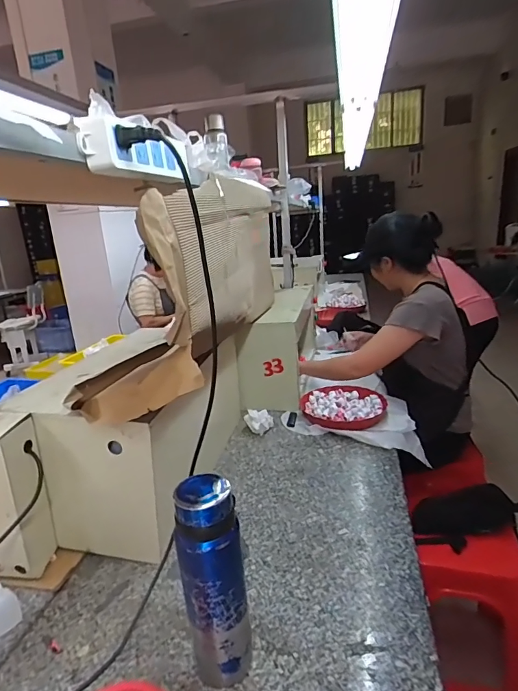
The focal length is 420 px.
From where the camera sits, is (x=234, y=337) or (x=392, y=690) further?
(x=234, y=337)

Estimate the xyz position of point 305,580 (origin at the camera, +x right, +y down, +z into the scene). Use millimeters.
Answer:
(77, 385, 690)

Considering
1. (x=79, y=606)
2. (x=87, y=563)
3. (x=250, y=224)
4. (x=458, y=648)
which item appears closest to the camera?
(x=79, y=606)

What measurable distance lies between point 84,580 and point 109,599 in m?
0.075

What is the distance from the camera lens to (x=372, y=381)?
1.430 m

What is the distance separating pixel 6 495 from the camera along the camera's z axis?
2.158 ft

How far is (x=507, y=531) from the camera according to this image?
1079mm

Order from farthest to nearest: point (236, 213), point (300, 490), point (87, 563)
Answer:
point (236, 213) → point (300, 490) → point (87, 563)

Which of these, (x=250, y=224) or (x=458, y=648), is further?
(x=458, y=648)

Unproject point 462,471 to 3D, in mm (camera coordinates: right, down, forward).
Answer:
(647, 399, 1347)

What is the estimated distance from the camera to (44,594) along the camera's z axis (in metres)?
0.699

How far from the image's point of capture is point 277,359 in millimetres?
1260

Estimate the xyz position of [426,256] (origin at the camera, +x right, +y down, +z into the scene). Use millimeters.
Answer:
(508, -269, 1296)

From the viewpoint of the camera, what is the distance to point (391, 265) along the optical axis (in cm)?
132.0

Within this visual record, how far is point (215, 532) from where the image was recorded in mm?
495

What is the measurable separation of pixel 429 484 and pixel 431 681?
969 mm

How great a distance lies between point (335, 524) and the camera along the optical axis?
0.807m

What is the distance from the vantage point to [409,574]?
680mm

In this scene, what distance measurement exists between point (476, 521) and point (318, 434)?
0.494m

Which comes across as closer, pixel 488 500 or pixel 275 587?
pixel 275 587

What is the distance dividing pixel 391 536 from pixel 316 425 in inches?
16.17

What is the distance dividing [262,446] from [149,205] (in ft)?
2.467

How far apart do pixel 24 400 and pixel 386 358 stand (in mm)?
965
